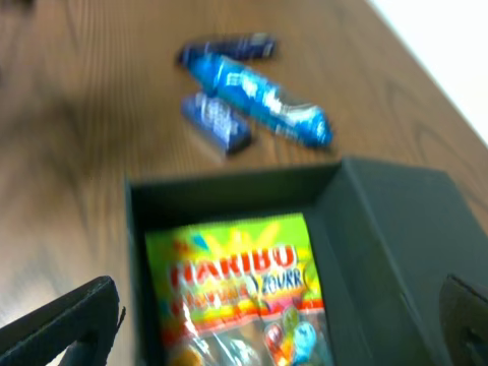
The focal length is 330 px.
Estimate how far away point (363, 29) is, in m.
0.59
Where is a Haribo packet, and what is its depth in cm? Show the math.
Pixel: (234, 269)
Opposite edges: (159, 309), (320, 286)
Span in the image = √((320 − 159)² + (309 − 286)²) = 163 px
Real span ≈ 13.3 cm
Depth = focal length × real span / span in the image = 330 × 13.3 / 163 = 26.9 cm
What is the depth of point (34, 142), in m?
0.32
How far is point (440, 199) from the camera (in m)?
0.34
